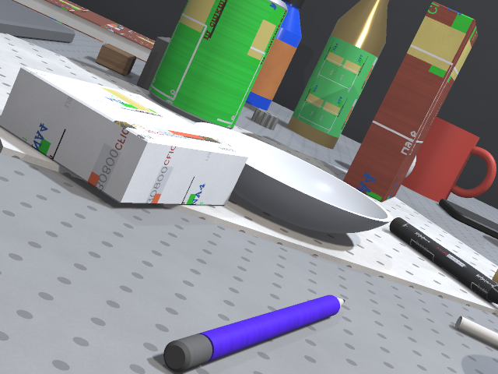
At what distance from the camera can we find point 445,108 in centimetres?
120.7

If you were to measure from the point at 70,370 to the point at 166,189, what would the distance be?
6.17 inches

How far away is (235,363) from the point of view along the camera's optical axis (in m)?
0.216

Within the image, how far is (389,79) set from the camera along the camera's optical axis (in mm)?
1208

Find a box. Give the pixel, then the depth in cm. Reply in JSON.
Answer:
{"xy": [120, 142], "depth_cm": 30.2}

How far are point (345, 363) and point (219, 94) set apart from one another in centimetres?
37.0

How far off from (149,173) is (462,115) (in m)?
0.976

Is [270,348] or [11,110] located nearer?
[270,348]

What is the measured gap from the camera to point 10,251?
0.719 ft

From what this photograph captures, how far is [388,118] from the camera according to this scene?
647 millimetres

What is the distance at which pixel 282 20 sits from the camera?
0.612m

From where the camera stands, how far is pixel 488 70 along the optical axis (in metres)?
1.193

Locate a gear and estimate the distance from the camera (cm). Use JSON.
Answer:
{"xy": [264, 118], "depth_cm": 81.7}

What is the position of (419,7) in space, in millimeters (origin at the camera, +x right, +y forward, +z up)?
(256, 1188, 269)

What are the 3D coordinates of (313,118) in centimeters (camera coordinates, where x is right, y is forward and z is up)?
(7.3, 90.5, 7.8)

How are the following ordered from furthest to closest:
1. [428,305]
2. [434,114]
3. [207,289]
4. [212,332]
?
[434,114] > [428,305] > [207,289] > [212,332]

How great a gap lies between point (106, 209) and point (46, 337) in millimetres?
119

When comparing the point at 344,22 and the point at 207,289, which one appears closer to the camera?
the point at 207,289

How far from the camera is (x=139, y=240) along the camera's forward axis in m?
0.280
